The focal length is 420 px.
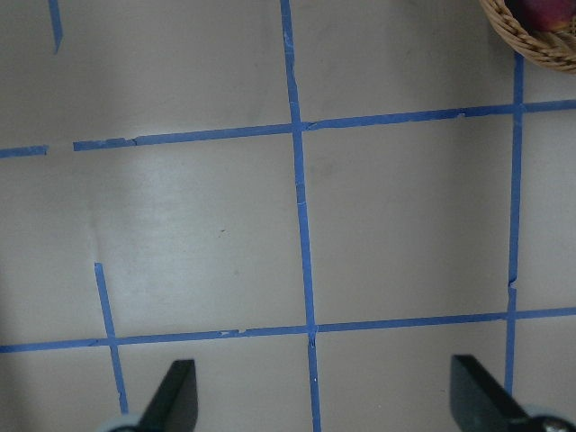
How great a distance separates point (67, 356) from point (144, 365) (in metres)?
0.10

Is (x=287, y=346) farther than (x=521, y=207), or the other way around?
(x=287, y=346)

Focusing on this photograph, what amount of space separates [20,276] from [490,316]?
558 mm

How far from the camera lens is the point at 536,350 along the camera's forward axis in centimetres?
49.8

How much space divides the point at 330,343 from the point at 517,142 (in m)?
0.31

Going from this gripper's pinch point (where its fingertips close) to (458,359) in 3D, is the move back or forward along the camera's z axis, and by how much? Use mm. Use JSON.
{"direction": "back", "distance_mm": 21}

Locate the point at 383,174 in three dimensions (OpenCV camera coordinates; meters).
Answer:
(0.103, -0.046, 0.458)

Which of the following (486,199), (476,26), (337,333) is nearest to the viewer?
(476,26)

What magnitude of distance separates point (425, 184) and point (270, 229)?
0.18 metres

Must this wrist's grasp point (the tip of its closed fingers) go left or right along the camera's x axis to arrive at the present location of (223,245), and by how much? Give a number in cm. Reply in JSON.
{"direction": "left", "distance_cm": 8.8}

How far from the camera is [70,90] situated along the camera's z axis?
0.45 m

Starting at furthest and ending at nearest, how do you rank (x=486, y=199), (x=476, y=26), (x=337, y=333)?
(x=337, y=333), (x=486, y=199), (x=476, y=26)

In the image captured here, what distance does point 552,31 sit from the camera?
1.299 feet

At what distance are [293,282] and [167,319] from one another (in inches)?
6.27

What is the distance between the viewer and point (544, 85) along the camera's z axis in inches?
17.12

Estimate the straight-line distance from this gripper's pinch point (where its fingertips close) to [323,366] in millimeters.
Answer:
373

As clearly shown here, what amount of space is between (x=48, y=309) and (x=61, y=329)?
3.0 centimetres

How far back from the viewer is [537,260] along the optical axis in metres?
0.47

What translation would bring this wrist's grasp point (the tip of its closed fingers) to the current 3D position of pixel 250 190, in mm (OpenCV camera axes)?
(-56, -86, 306)

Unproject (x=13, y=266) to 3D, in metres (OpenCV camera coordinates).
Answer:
(-0.329, 0.060, 0.495)

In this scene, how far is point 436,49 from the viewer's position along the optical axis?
430 millimetres

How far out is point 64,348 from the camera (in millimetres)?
515

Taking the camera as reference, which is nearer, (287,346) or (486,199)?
(486,199)

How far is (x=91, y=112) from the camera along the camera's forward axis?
0.45 metres

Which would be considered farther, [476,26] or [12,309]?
[12,309]

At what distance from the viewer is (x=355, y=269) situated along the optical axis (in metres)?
0.48

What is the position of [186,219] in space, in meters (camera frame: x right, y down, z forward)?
(-0.117, 0.003, 0.475)
